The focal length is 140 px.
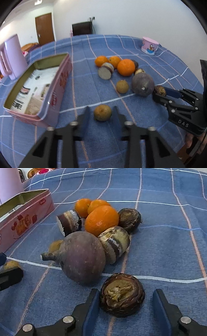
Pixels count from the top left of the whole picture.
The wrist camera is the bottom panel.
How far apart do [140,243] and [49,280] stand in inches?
4.58

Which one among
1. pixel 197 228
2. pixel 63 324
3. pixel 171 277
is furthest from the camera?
pixel 197 228

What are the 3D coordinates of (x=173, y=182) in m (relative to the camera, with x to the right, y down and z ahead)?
(0.183, -0.194, 0.320)

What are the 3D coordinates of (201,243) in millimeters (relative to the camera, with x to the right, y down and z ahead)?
(128, -12, 154)

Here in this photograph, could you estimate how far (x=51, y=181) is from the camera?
44.5 cm

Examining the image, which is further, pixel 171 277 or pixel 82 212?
pixel 82 212

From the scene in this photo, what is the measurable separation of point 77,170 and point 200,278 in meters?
0.46

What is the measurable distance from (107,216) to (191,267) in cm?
11.5

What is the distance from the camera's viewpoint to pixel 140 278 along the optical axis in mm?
135

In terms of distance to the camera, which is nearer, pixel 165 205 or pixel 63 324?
pixel 63 324

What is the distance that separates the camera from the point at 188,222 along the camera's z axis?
7.56 inches

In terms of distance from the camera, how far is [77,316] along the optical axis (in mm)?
81

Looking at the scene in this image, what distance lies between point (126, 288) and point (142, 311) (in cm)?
2.7

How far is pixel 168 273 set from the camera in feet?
0.44

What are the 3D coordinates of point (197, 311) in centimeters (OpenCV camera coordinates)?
(8.0, 5.2, 9.6)

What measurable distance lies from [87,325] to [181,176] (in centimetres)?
41.3

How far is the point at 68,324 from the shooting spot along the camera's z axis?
2.84 inches

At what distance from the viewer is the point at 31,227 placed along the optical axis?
0.25m

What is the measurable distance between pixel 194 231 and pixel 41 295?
21.6 centimetres

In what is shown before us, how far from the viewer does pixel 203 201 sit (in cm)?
26.7

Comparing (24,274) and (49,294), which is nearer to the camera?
(49,294)

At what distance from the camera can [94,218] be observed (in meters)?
0.17

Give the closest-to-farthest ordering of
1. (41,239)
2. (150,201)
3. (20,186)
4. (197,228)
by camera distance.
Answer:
(197,228)
(41,239)
(150,201)
(20,186)
